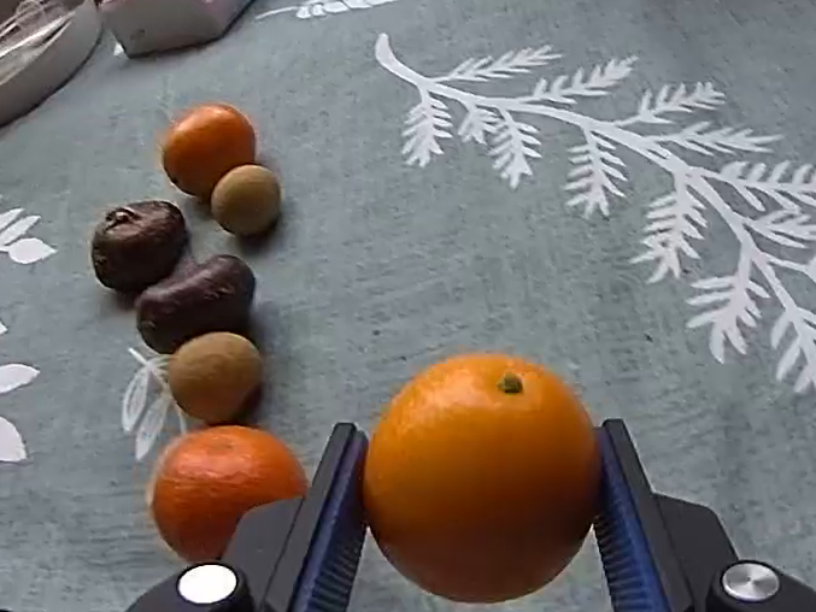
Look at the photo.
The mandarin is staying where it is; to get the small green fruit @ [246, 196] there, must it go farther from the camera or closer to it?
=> closer
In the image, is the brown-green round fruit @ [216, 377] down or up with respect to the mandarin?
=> up
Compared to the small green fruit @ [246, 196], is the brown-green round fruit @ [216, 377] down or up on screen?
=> down
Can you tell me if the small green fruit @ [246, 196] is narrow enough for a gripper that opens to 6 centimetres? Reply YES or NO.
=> YES.
